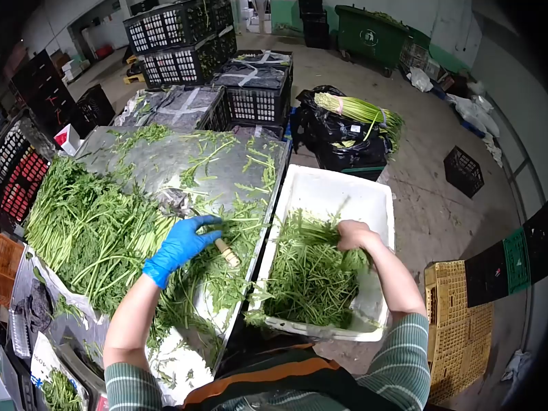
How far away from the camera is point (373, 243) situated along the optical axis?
37.7 centimetres

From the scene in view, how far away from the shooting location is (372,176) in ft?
4.585

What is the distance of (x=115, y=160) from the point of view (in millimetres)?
701

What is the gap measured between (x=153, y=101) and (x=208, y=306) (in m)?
1.227

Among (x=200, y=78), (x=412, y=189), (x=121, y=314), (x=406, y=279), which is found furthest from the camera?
(x=412, y=189)

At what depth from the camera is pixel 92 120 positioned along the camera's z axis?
184.5cm

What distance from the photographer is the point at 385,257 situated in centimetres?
35.1

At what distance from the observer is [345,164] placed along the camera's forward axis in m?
1.247

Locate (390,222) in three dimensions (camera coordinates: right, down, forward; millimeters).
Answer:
(448, 60, 711)

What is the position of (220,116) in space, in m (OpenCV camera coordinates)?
(-0.304, -0.534, 1.138)

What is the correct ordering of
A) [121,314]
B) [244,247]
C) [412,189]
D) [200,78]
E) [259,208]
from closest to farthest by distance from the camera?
[121,314] → [244,247] → [259,208] → [200,78] → [412,189]

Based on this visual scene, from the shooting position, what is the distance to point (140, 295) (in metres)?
0.250

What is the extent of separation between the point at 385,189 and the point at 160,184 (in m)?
0.857

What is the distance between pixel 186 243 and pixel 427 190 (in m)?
2.188

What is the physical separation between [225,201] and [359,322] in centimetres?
66.2

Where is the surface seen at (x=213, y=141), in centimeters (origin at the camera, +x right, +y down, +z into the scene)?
(-22.2, -24.1, 73.6)

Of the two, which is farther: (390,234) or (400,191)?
(400,191)

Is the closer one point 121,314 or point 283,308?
point 121,314

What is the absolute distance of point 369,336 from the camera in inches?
19.95

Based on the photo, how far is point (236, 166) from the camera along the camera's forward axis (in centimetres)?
68.8

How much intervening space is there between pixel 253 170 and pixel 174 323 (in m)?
0.515

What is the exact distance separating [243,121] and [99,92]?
7.346ft

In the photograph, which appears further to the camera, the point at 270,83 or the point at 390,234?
the point at 270,83
